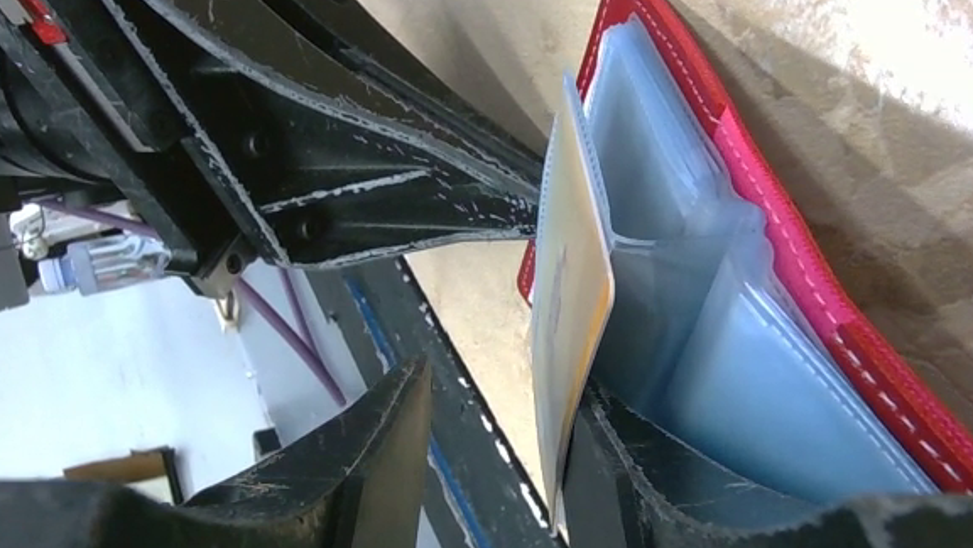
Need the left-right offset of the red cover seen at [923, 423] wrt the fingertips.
6.1 cm right.
